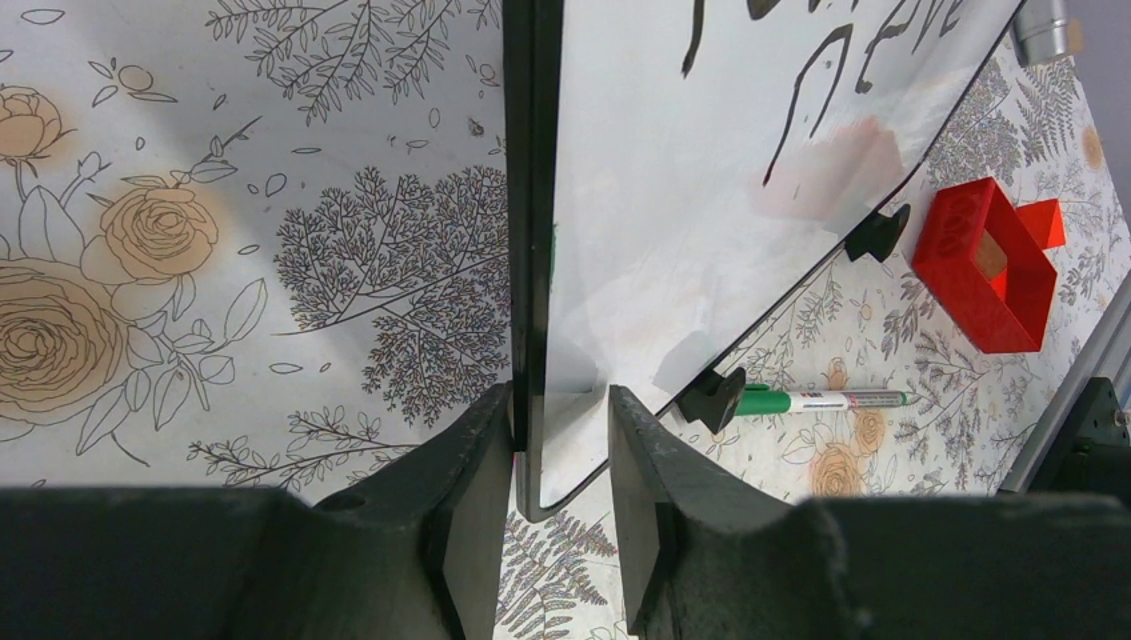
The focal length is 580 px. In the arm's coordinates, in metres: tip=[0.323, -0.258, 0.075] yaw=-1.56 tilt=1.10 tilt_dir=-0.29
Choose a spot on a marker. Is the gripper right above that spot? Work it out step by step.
Marker: at (763, 403)
Spot straight below the gripper: (560, 398)
Gap right in the image ≈ 0.136 m
Gap up in the image ≈ 0.000 m
Image right, in the arm's axes = (cos(yaw), sin(yaw)) = (cos(-1.56), sin(-1.56)) = (0.011, -1.000)
Image up, in the arm's axes = (-sin(yaw), cos(yaw)) = (1.000, 0.011)
Move = gap right * image right + gap up * image up = 0.136 * (0.011, -1.000) + 0.000 * (1.000, 0.011) = (0.001, -0.136) m
New position = tip + move = (0.323, -0.258) + (0.001, -0.136) = (0.324, -0.394) m
Distance to move = sqrt(0.001^2 + (-0.136)^2) = 0.136 m
Lined up (within 0.02 m)? 0.136 >= 0.02, so no
